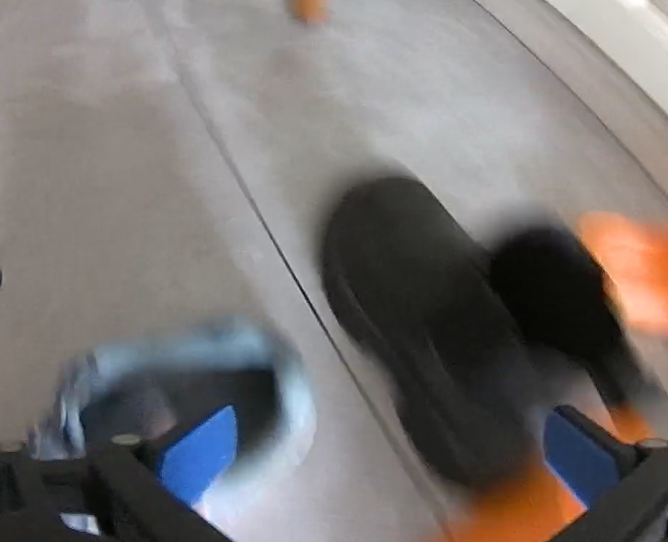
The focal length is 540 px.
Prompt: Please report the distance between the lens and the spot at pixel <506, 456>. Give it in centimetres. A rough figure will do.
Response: 24 centimetres

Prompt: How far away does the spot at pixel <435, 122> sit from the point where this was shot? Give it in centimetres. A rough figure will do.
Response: 47 centimetres

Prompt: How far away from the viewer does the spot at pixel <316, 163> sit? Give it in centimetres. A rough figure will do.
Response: 42 centimetres

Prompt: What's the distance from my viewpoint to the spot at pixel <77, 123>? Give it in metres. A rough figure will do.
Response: 0.40 metres

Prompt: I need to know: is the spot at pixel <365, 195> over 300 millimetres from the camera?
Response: yep

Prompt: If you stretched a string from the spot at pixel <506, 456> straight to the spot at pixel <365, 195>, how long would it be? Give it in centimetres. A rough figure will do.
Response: 19 centimetres

